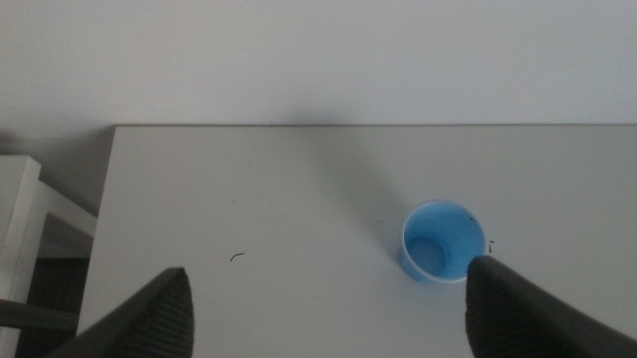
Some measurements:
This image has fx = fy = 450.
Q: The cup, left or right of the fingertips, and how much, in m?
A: 0.120 meters to the right.
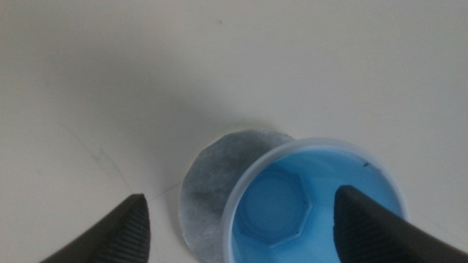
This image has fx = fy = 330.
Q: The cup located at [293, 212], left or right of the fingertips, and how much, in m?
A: 0.030 meters to the right.
